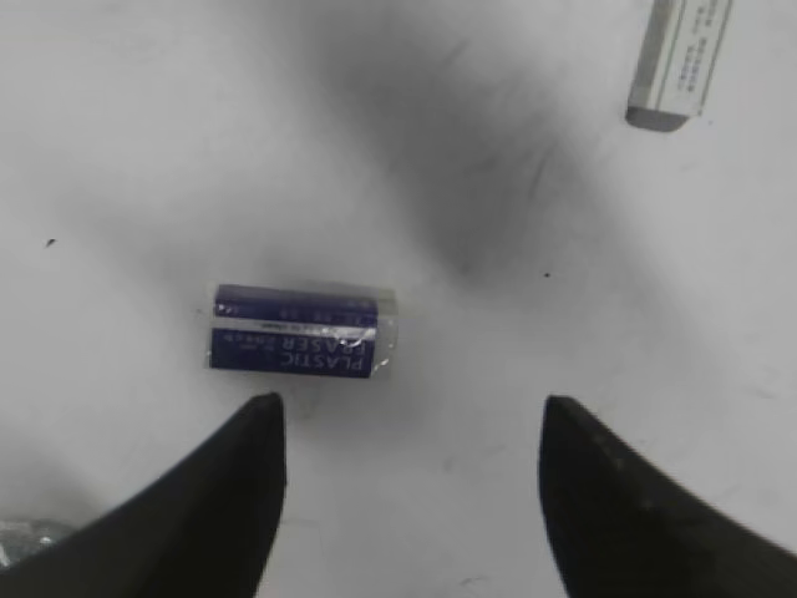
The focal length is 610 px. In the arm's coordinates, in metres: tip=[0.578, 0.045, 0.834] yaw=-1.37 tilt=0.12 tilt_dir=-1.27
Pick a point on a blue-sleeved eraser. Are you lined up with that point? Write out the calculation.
Blue-sleeved eraser: at (297, 332)
Going straight down, the gripper lands at: (385, 321)
Error right in the image ≈ -0.023 m
Error up in the image ≈ 0.001 m
Image right, in the arm's axes = (cos(yaw), sin(yaw)) = (cos(-1.37), sin(-1.37)) = (0.199, -0.980)
Image up, in the arm's axes = (-sin(yaw), cos(yaw)) = (0.980, 0.199)
Move = error right · image right + error up · image up = -0.023 · (0.199, -0.980) + 0.001 · (0.980, 0.199) = (-0.004, 0.023) m
New position = tip + move = (0.578, 0.045) + (-0.004, 0.023) = (0.574, 0.068) m
Length of the move = √((-0.004)² + 0.023²) = 0.023 m
Lined up (within 0.02 m)? 0.023 ≥ 0.02, so no
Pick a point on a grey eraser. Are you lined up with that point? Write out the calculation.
Grey eraser: at (679, 62)
Going straight down, the gripper lands at: (385, 321)
Error right in the image ≈ 0.075 m
Error up in the image ≈ 0.068 m
Image right, in the arm's axes = (cos(yaw), sin(yaw)) = (cos(-1.37), sin(-1.37)) = (0.199, -0.980)
Image up, in the arm's axes = (-sin(yaw), cos(yaw)) = (0.980, 0.199)
Move = error right · image right + error up · image up = 0.075 · (0.199, -0.980) + 0.068 · (0.980, 0.199) = (0.082, -0.060) m
New position = tip + move = (0.578, 0.045) + (0.082, -0.060) = (0.660, -0.015) m
Length of the move = √(0.082² + (-0.060)²) = 0.102 m
Lined up (within 0.02 m)? 0.102 ≥ 0.02, so no
